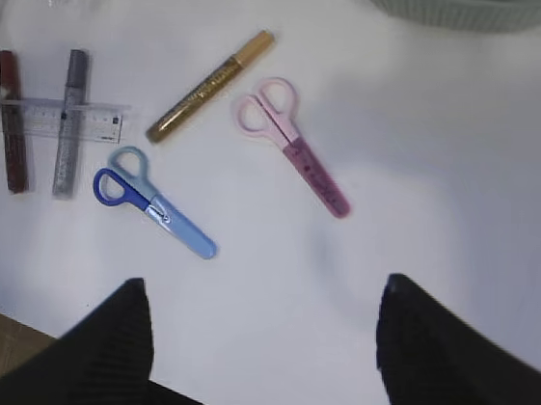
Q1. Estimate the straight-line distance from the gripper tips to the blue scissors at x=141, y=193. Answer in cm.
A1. 29.4 cm

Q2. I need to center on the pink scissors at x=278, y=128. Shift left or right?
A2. right

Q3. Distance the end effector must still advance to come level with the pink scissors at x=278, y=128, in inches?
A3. 10.2 in

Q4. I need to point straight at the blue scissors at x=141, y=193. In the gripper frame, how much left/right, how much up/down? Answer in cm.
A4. left by 9.6 cm and down by 9.3 cm

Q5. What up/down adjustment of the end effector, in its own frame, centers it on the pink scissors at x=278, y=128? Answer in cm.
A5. down by 3.7 cm

